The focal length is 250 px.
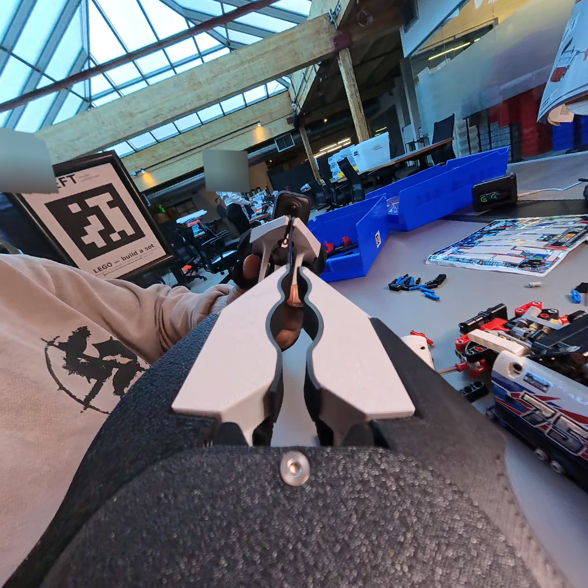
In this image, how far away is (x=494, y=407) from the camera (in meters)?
0.178

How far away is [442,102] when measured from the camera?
4658 millimetres

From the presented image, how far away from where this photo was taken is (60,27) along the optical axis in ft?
13.548

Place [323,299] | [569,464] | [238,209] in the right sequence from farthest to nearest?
[238,209] > [569,464] > [323,299]

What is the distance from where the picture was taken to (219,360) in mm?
77

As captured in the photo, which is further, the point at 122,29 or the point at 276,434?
the point at 122,29

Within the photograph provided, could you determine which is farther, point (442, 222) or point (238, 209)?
point (238, 209)

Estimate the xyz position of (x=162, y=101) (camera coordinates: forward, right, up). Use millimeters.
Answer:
(4477, -2339, 3424)

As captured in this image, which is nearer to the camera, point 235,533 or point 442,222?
point 235,533

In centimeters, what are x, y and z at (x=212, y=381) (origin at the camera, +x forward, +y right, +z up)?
(7.1, -2.3, -2.4)

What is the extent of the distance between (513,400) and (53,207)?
2.896 feet

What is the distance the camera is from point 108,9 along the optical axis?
410.8cm

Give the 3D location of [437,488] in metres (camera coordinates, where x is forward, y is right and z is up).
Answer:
(0.047, 0.027, -0.036)

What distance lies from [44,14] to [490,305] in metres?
6.937

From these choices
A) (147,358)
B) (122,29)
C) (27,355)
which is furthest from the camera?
(122,29)

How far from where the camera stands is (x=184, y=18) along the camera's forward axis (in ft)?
14.653

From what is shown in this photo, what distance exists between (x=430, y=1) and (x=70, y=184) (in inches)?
246.84

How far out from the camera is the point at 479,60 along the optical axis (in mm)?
3834

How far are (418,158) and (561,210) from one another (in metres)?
3.329

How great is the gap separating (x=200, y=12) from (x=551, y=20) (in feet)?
17.173

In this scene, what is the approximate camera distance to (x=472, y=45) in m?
3.842

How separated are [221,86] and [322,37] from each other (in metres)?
2.060

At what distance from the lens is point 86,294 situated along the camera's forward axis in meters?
0.353
